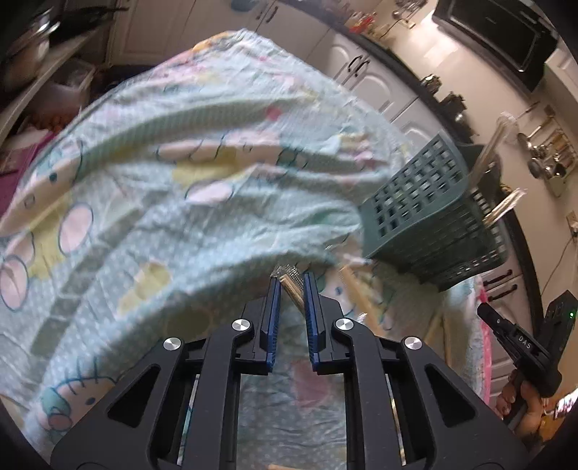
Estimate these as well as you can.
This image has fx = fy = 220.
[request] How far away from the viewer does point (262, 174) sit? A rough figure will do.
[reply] 18cm
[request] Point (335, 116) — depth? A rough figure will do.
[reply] 32cm
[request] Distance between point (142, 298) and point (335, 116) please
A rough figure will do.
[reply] 35cm
